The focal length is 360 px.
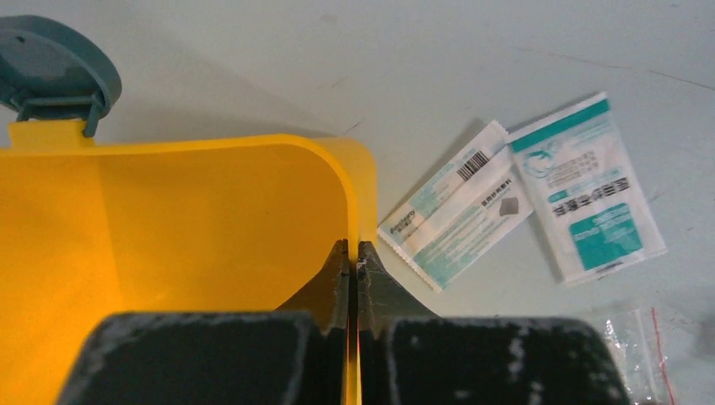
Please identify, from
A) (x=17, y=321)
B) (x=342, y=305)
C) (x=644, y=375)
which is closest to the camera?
(x=342, y=305)

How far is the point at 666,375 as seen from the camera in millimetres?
232

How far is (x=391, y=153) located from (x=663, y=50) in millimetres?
159

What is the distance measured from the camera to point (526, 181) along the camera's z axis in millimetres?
220

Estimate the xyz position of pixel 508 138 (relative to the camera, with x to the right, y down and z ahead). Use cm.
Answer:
(8.9, -3.9, 21.8)

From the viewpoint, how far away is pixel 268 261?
237 mm

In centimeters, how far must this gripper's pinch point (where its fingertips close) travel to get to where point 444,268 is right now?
11.1

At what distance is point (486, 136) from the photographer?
22.0 cm

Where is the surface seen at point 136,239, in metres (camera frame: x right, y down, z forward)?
(-0.153, 0.025, 0.246)

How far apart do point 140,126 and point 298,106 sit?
11.8 centimetres

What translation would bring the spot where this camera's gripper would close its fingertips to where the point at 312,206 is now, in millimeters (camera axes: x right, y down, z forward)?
(-27, -17, 71)

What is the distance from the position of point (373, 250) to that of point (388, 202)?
0.112 m

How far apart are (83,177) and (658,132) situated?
1.124ft

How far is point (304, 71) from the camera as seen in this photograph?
22.9 centimetres

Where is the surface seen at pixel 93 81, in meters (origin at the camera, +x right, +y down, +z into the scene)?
(-0.115, -0.052, 0.155)

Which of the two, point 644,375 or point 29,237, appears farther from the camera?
point 644,375

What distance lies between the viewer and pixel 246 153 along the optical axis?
221 mm

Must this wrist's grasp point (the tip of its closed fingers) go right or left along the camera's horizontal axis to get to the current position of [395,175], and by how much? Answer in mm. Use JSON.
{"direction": "right", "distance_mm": 25}

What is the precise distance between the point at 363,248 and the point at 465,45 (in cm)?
14.9

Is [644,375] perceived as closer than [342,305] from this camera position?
No

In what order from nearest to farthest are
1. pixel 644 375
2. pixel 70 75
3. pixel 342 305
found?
pixel 342 305 → pixel 70 75 → pixel 644 375

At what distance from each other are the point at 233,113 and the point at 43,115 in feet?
0.333

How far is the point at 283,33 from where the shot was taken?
0.227 meters

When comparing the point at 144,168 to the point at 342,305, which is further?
the point at 144,168

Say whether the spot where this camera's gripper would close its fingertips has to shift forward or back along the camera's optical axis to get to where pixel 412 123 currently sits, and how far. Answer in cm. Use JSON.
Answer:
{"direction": "forward", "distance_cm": 7.6}

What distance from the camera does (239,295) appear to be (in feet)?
0.802

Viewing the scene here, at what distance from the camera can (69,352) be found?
0.711ft
